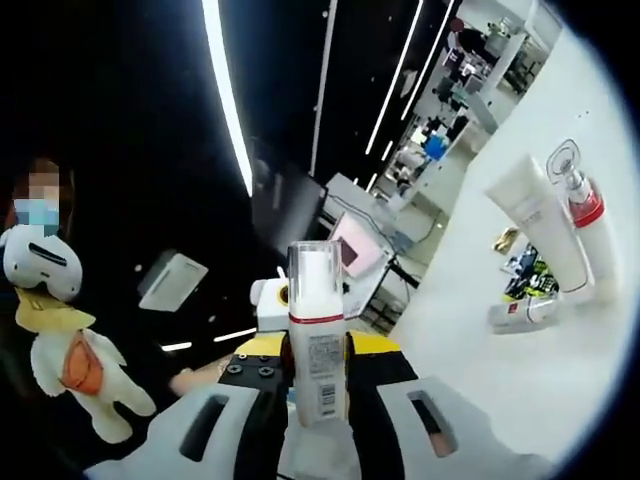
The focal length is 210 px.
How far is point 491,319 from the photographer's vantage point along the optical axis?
0.784 feet

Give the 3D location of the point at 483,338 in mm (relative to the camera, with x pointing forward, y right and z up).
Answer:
(229, 260, -151)

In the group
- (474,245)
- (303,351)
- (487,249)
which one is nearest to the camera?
(303,351)

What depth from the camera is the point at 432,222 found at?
3405 millimetres

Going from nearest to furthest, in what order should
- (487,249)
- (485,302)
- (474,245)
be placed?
1. (485,302)
2. (487,249)
3. (474,245)

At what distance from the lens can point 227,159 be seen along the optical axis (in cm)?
227.7

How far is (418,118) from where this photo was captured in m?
4.006

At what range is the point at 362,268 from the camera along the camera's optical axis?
913 millimetres

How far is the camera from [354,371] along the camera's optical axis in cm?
7.3

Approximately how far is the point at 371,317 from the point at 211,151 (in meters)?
2.386

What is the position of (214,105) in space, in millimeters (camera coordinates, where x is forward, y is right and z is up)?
(1641, -1038, 1383)

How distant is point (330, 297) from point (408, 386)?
0.059m

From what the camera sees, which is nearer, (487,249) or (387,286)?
(487,249)

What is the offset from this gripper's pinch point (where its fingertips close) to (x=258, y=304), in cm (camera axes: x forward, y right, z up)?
(11.0, -8.1, -1.9)

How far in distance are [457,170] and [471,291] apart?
95.67 inches

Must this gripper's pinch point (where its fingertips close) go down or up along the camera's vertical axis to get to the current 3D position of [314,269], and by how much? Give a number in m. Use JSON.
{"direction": "up", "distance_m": 0.041}

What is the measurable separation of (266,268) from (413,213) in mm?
3164

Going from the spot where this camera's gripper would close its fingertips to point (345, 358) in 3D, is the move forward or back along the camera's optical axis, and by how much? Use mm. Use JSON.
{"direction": "back", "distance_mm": 30}

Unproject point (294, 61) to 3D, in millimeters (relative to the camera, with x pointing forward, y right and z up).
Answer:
(1885, -274, 2204)

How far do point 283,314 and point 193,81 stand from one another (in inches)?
84.56

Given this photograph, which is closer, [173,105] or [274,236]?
[274,236]

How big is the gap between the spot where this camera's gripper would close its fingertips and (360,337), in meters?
0.031

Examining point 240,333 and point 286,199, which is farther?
point 240,333

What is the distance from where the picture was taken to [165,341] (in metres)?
2.955

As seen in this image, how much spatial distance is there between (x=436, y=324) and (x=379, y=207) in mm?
3750

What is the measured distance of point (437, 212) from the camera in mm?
3256

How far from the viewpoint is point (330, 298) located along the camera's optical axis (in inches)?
4.08
